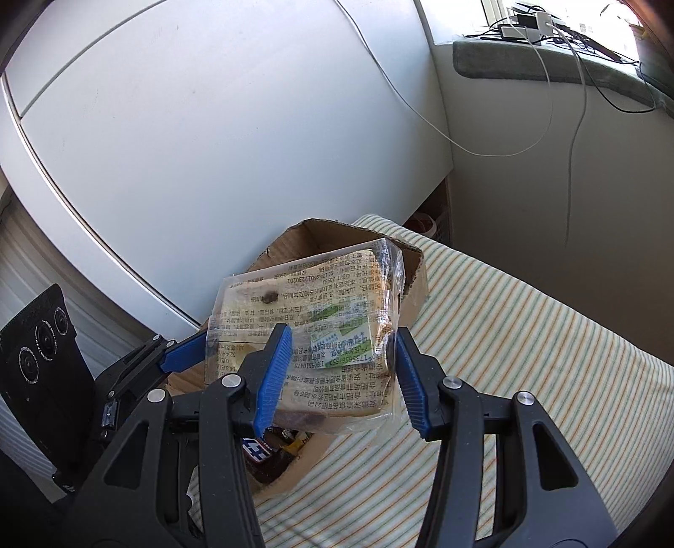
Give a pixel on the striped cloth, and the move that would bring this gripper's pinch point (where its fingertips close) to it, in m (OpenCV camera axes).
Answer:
(527, 358), offset (0.163, 0.044, 0.042)

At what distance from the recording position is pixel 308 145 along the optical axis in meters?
0.307

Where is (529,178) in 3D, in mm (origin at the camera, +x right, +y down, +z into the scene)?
(397, -182, 410)

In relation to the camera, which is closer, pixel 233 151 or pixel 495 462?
pixel 495 462

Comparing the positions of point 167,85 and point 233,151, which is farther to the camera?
point 233,151

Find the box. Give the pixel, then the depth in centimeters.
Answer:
(417, 261), 22.3 centimeters

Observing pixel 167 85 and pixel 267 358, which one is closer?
pixel 267 358

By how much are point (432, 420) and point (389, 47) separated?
477 millimetres

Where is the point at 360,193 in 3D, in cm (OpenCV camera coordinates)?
(3.6, -11.6, 40.3)

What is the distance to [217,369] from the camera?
0.133m

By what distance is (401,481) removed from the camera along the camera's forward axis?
14.9cm

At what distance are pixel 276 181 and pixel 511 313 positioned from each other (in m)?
0.296

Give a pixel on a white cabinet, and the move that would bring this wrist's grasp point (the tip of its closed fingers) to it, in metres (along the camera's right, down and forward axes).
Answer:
(211, 148), offset (-0.135, -0.160, 0.100)

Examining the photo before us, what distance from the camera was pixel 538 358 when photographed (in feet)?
0.544

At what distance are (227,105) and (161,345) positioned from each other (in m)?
0.238

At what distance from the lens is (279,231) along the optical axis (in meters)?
0.331

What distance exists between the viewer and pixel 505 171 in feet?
1.484

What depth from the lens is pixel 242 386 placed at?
72mm

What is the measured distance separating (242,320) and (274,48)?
29.2 cm

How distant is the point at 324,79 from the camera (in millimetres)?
276
